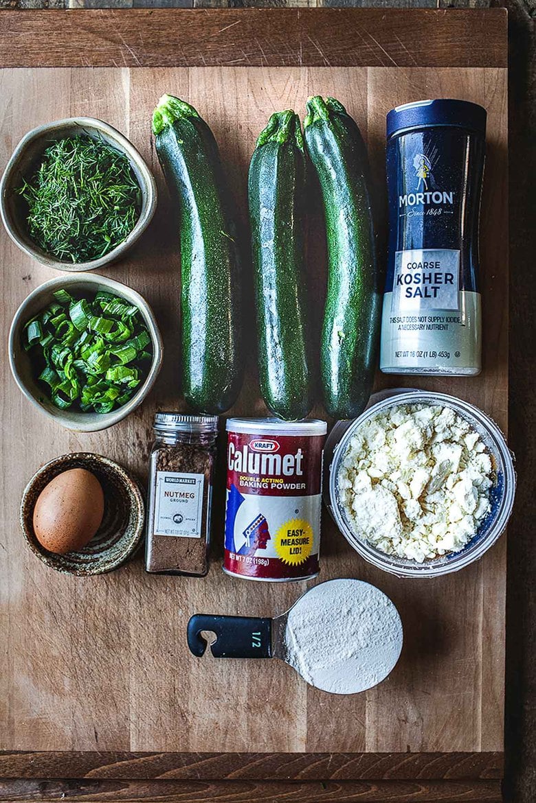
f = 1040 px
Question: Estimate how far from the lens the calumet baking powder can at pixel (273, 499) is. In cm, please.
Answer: About 66.4 centimeters.

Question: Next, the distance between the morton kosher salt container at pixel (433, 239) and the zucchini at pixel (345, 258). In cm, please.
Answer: About 5.9 centimeters.

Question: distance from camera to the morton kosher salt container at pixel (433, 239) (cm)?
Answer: About 66.3 centimeters.

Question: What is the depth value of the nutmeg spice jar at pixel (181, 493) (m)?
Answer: About 0.672 meters.

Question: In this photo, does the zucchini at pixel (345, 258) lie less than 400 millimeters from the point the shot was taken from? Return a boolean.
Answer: False

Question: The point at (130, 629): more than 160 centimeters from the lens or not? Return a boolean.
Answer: False

